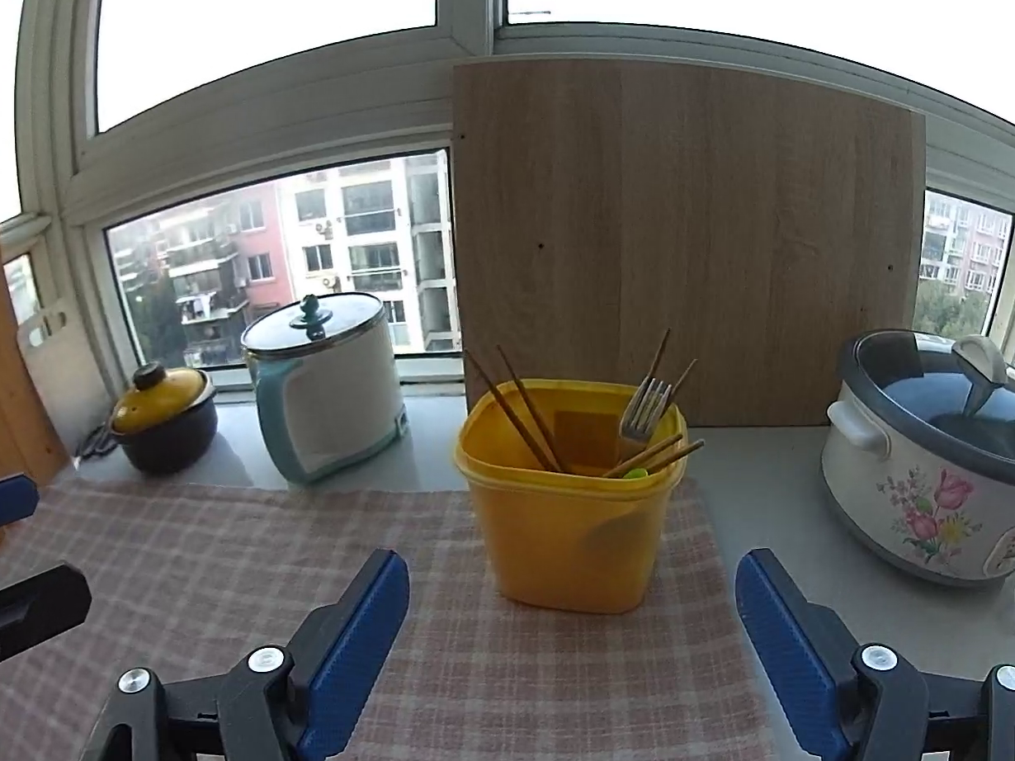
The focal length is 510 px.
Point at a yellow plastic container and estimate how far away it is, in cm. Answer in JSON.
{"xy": [575, 531], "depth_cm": 30.8}
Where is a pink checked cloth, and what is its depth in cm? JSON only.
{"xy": [501, 697], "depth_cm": 30.6}
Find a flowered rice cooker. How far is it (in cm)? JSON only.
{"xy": [946, 482], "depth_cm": 30.6}
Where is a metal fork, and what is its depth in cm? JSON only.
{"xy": [645, 408], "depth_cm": 34.8}
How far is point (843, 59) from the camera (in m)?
0.48
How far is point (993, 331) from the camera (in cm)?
68.2
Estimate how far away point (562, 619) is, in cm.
36.4
